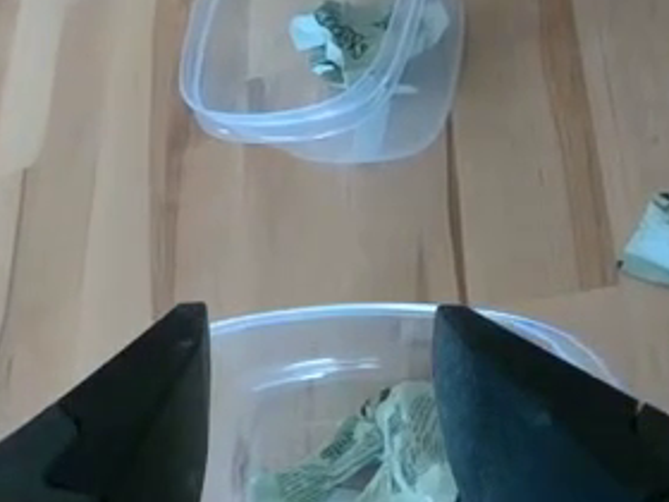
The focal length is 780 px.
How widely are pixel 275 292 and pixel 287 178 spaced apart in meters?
0.04

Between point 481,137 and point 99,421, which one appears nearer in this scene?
point 99,421

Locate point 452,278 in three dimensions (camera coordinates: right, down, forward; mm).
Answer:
(36, 8, 245)

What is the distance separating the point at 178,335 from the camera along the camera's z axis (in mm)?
93

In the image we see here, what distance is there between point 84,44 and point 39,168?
7.1cm

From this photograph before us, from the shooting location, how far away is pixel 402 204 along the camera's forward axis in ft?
0.86

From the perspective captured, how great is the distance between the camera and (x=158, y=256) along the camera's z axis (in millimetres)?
315

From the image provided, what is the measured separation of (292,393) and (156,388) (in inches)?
7.25

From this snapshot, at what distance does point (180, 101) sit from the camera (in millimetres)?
336

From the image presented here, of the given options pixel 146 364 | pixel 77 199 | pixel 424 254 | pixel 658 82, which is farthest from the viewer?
pixel 77 199

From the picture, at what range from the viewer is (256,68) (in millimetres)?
318

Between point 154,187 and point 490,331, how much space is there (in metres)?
0.25

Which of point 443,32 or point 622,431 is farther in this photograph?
point 443,32

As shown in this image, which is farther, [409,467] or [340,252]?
[340,252]

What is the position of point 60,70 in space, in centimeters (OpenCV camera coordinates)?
(-14.6, -9.6, 39.5)

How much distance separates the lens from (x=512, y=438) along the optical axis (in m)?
0.08

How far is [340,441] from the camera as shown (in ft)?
0.79

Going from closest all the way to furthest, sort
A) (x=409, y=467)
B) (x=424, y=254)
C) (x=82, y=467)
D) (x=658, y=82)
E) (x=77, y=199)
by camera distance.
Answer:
(x=82, y=467) < (x=409, y=467) < (x=658, y=82) < (x=424, y=254) < (x=77, y=199)

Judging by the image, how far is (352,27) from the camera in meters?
0.27

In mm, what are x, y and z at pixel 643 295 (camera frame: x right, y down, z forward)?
(81, 11, 215)

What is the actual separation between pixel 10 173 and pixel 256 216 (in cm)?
17.3

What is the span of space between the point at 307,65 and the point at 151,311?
0.382 feet

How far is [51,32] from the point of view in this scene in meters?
0.41
